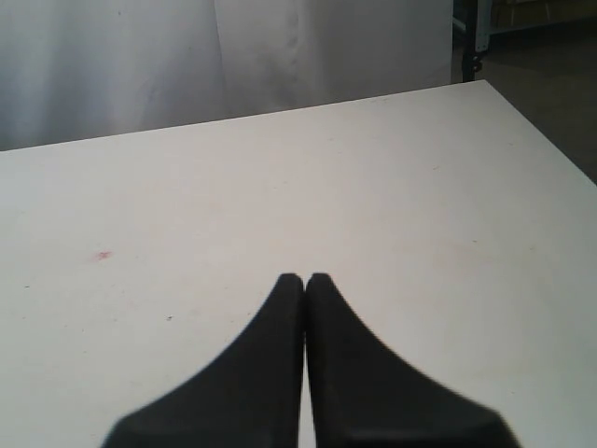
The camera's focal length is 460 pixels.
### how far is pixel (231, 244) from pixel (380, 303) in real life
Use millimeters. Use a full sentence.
The estimated distance from pixel (231, 244) to pixel (380, 303) is 157 mm.

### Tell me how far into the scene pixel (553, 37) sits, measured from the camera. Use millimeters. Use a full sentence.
The distance between the lens and pixel (553, 37) is 2753 mm.

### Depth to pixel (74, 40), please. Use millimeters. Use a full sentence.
The camera sees pixel (74, 40) at a depth of 772 mm.

